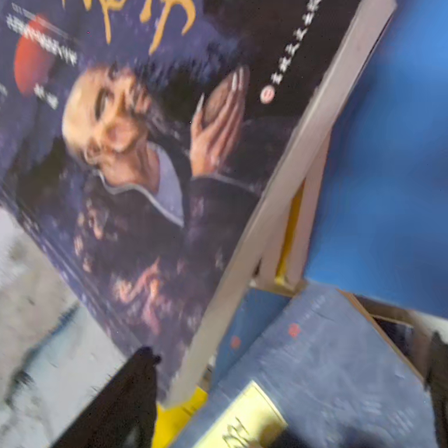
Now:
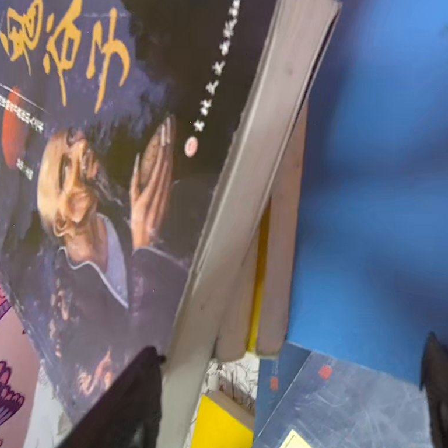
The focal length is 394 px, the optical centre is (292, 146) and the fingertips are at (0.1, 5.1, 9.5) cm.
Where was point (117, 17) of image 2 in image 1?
out of view
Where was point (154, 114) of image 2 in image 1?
[223, 63]
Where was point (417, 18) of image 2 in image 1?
[447, 30]
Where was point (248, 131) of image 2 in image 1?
[324, 89]
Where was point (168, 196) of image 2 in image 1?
[238, 133]
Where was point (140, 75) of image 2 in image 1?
[207, 27]
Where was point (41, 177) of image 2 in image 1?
[70, 105]
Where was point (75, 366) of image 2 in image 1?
[110, 277]
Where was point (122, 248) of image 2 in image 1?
[178, 174]
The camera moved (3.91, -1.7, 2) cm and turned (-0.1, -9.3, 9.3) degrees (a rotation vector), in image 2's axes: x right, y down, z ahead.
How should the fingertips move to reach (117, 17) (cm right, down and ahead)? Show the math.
Match in image 1: out of view, so can't triangulate
Depth ≈ 14.1 cm
Right of the camera ≈ -6.2 cm
Down from the camera ≈ -4.3 cm
From the fingertips = (right, down, depth) − fingertips = (-6.2, -4.3, 14.1) − (0.1, 5.1, 9.5) = (-6.3, -9.4, 4.6) cm
Would closing now pinch that exact spot? no
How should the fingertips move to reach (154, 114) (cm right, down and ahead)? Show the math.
Match in image 1: (223, 63)
Lens distortion: small
Without the rotation = (223, 63) rotated by (0.1, 9.3, -9.3) degrees = (275, 71)
Disparity in x = 275 − 154 = 121 px
Pixels from centre = 275 − 292 = -17 px
Depth = (focal length × move right − pixels from centre × move ahead) ÷ disparity = (394 × 3.91 − (-17) × 2) ÷ 121 = (1540.54 − (-34)) ÷ 121 = 1574.54 ÷ 121 = 13.0 cm
Right of the camera = (x − centre x) × depth ÷ focal length = (154 − 292) × 13.0 ÷ 394 = -4.6 cm
Down from the camera = (y − centre y) × depth ÷ focal length = (114 − 146) × 13.0 ÷ 394 = -1.1 cm
From the fingertips = (right, down, depth) − fingertips = (-4.6, -1.1, 13.0) − (0.1, 5.1, 9.5) = (-4.7, -6.2, 3.5) cm
Would closing now pinch that exact spot? no
